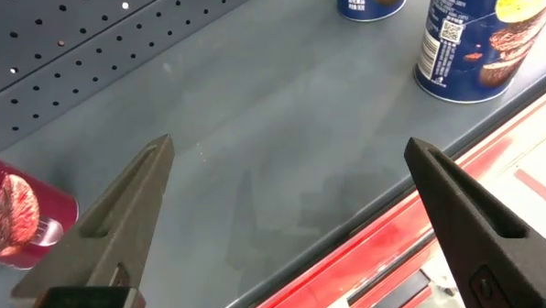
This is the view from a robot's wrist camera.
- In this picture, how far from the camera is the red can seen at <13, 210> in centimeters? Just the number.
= 21.1
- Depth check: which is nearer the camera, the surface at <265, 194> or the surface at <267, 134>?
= surface at <265, 194>
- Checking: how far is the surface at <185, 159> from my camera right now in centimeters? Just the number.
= 26.8
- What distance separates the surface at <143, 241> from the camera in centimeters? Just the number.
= 9.6
